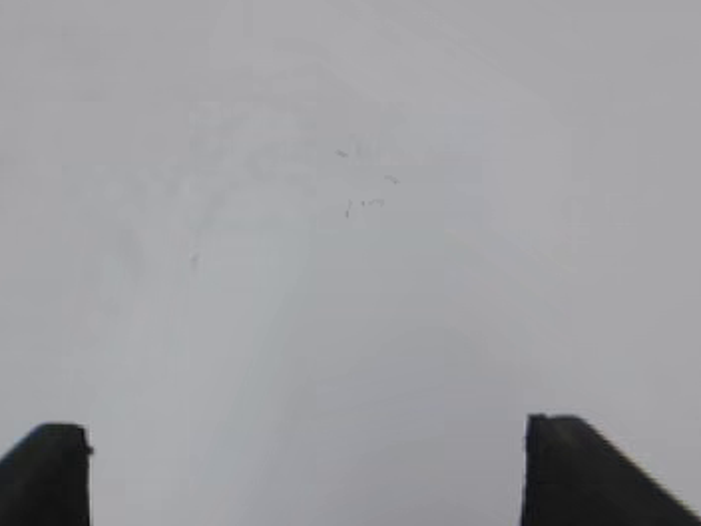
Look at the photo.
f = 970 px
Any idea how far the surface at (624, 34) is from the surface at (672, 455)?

10.3 inches.

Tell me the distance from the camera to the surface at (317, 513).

14.3 inches.

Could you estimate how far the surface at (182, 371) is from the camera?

15.6 inches.

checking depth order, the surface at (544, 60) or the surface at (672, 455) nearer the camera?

The surface at (672, 455).

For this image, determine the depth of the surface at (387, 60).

20.7 inches.

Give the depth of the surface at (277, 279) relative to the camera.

16.9 inches.

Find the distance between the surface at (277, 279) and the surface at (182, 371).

2.4 inches.

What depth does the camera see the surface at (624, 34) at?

21.8 inches.

